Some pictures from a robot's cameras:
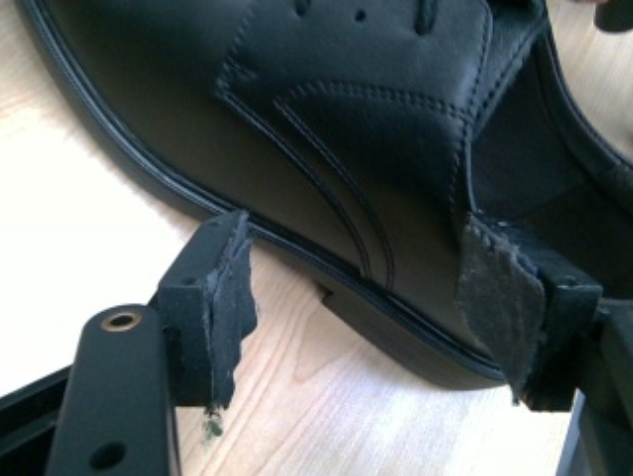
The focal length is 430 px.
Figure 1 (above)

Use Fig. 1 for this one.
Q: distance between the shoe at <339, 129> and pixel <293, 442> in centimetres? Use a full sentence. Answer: The actual distance between the shoe at <339, 129> and pixel <293, 442> is close to 11.2 centimetres.
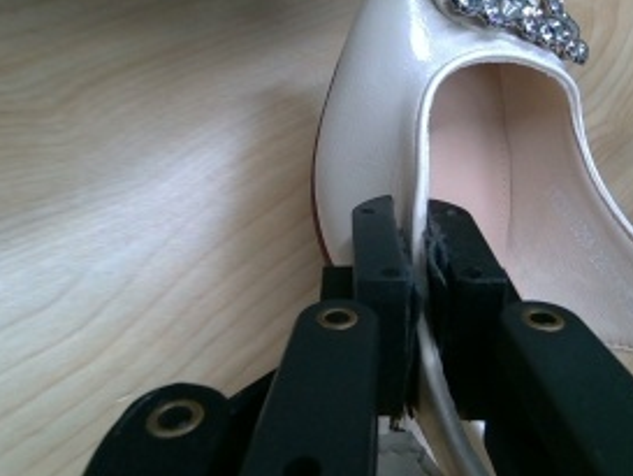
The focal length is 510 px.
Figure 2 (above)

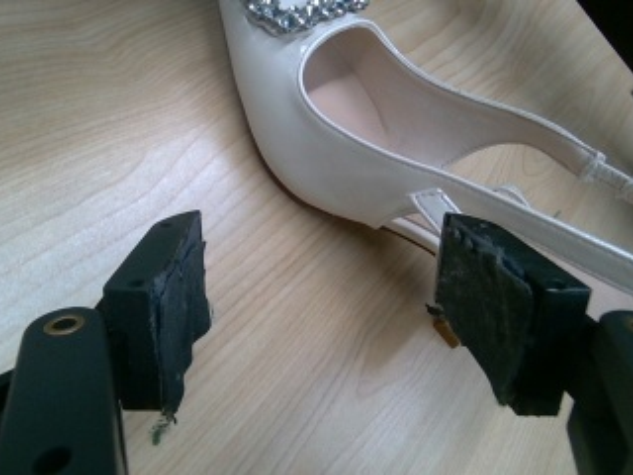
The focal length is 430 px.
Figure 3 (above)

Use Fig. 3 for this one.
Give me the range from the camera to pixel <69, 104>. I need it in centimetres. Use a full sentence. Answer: Relative to the camera, pixel <69, 104> sits at a depth of 15.7 centimetres.
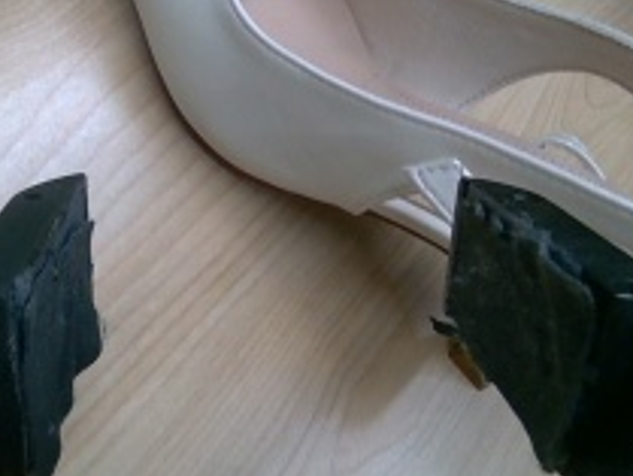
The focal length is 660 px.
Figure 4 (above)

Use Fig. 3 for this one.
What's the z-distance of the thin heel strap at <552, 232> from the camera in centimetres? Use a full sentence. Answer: Measured from the camera, the thin heel strap at <552, 232> is 11.1 centimetres away.
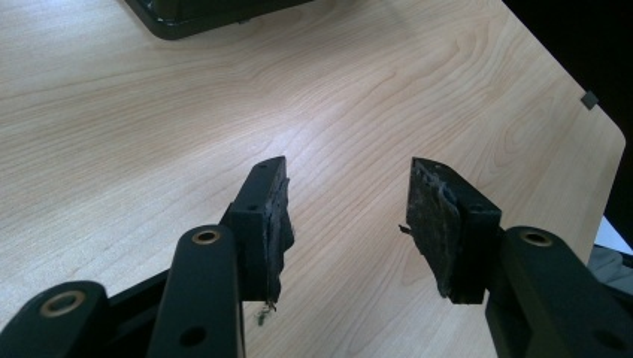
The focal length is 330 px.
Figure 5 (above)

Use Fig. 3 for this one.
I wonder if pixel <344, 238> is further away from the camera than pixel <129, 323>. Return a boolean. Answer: True
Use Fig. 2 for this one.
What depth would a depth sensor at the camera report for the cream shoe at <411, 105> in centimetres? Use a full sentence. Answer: The photo places the cream shoe at <411, 105> at a depth of 12.0 centimetres.
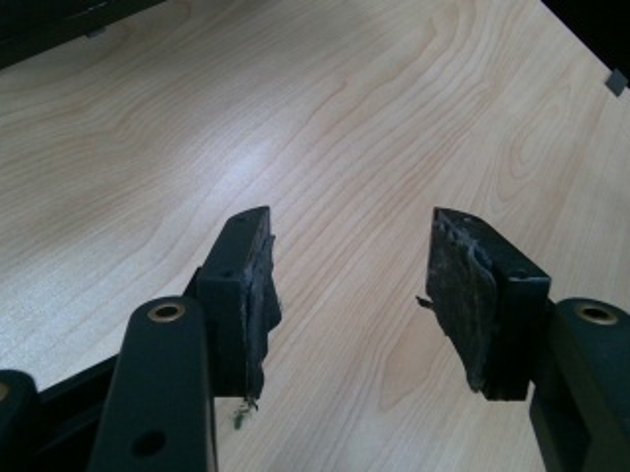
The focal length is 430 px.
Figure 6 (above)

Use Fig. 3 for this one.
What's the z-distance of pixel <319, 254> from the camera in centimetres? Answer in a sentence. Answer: The distance from the camera to pixel <319, 254> comes out to 19.3 centimetres.
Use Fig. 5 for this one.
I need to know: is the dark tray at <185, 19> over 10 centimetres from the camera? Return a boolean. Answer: True
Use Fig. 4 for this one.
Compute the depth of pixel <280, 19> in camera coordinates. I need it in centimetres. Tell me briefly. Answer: Pixel <280, 19> sits 20.6 centimetres from the camera.
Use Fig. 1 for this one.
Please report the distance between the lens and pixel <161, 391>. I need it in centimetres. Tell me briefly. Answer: The distance between the lens and pixel <161, 391> is 5.4 centimetres.
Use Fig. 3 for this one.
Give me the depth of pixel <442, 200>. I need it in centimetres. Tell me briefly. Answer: The depth at pixel <442, 200> is 12.4 centimetres.
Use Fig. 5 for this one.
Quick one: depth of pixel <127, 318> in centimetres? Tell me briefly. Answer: The range from the camera to pixel <127, 318> is 6.5 centimetres.
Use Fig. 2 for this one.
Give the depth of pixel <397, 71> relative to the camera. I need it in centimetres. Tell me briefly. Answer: The distance between the lens and pixel <397, 71> is 12.7 centimetres.
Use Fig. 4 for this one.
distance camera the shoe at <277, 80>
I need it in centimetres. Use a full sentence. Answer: The camera sees the shoe at <277, 80> at a depth of 15.5 centimetres.
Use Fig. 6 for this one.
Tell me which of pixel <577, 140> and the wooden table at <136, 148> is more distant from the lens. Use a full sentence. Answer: From the camera's viewpoint, the farther of pixel <577, 140> and the wooden table at <136, 148> is pixel <577, 140>.
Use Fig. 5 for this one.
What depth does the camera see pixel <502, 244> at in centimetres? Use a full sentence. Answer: Seen from the camera, pixel <502, 244> lies at a depth of 7.2 centimetres.
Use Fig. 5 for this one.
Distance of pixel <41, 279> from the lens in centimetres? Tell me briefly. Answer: The distance between the lens and pixel <41, 279> is 14.0 centimetres.
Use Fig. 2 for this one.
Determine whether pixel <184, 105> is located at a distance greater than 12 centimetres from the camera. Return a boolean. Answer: True
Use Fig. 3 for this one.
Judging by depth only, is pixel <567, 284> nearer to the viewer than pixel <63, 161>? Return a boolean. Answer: True
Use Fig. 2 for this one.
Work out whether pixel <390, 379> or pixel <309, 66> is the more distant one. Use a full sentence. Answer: Comparing how far pixel <390, 379> and pixel <309, 66> are from the camera, the farther is pixel <309, 66>.
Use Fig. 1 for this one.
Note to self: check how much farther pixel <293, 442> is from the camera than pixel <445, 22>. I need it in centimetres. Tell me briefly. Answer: The extra depth of pixel <293, 442> over pixel <445, 22> is 4.7 centimetres.
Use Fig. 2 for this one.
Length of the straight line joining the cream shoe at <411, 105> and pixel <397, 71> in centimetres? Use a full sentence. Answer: The straight-line distance between the cream shoe at <411, 105> and pixel <397, 71> is 1.3 centimetres.
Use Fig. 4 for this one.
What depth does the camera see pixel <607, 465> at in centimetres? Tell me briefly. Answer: Pixel <607, 465> has a depth from the camera of 8.5 centimetres.
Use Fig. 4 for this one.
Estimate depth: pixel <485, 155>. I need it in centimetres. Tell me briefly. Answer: In camera coordinates, pixel <485, 155> has a depth of 12.3 centimetres.
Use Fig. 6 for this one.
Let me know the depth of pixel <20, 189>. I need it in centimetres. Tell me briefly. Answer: From the lens, pixel <20, 189> is about 16.7 centimetres away.
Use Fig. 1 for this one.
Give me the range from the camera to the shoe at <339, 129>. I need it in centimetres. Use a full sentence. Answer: Seen from the camera, the shoe at <339, 129> lies at a depth of 11.8 centimetres.
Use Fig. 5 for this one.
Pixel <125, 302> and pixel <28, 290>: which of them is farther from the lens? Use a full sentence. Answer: Given pixel <125, 302> and pixel <28, 290>, the farther one from the lens is pixel <28, 290>.
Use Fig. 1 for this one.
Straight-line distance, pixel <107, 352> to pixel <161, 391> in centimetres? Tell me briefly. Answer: The distance of pixel <107, 352> from pixel <161, 391> is about 1.3 centimetres.
